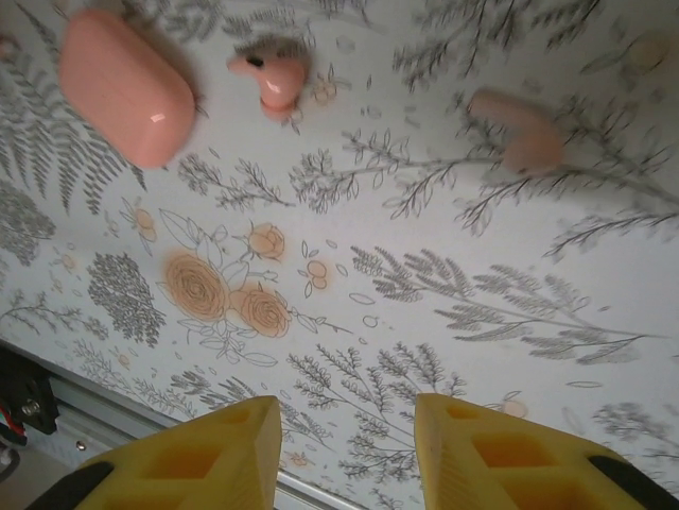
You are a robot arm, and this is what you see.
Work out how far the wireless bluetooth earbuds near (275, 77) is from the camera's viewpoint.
approx. 13.8cm
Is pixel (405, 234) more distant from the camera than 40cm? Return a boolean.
false
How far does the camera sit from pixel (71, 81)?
approx. 16.4cm
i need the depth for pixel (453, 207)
approx. 14.7cm
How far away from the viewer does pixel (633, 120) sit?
approx. 11.6cm
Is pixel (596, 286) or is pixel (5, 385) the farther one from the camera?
pixel (5, 385)
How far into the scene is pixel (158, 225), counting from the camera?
approx. 20.8cm
